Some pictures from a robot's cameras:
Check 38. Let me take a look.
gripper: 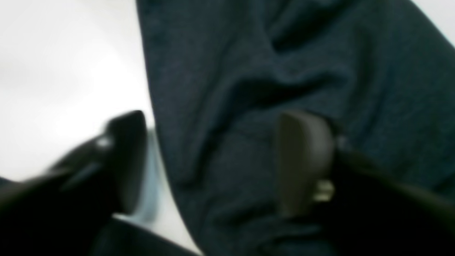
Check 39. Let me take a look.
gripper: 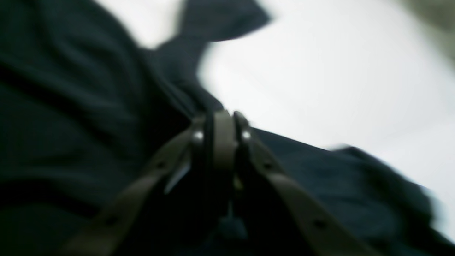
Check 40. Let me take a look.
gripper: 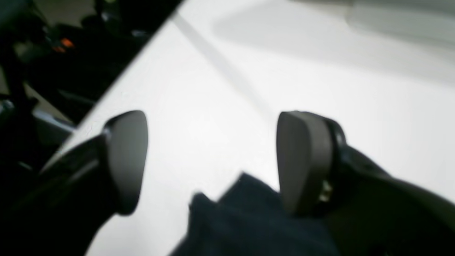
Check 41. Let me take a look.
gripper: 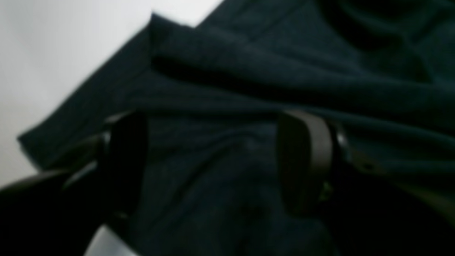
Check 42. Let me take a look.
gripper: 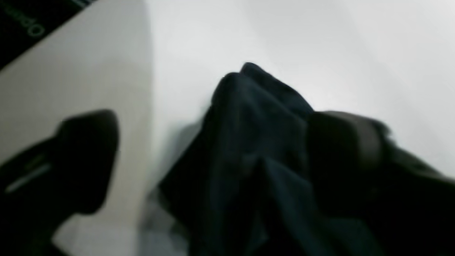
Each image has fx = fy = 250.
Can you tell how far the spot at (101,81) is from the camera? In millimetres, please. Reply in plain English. Around 185mm.
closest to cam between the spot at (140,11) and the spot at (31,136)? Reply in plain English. The spot at (31,136) is nearer the lens.
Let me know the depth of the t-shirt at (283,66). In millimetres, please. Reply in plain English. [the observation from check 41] The depth is 167mm.
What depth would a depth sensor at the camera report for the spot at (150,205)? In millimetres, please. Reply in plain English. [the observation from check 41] The spot at (150,205) sits about 148mm away.
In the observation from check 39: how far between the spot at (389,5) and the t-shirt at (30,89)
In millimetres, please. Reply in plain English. Roughly 632mm in a straight line.
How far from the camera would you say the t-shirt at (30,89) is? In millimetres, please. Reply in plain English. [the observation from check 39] The t-shirt at (30,89) sits about 175mm away.
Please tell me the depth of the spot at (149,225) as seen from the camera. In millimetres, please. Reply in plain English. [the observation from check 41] It's about 145mm away.
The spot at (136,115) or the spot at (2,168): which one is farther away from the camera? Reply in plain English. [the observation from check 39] The spot at (136,115) is deeper.
